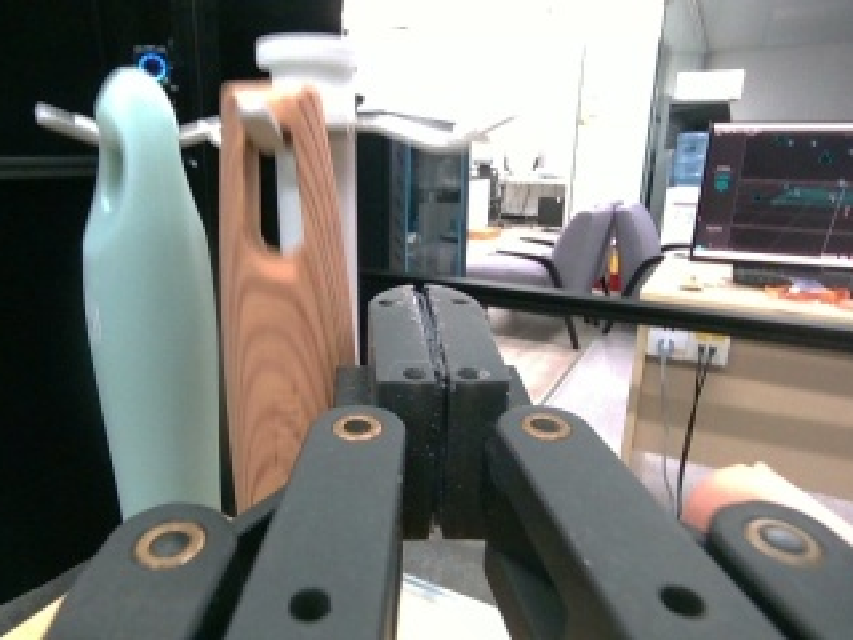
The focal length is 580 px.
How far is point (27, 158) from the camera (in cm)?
103.2
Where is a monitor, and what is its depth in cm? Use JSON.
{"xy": [822, 188], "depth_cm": 140.8}
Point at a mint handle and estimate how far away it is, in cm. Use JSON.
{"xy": [150, 305], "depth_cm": 11.3}
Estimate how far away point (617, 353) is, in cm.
311.3
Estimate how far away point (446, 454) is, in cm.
8.5
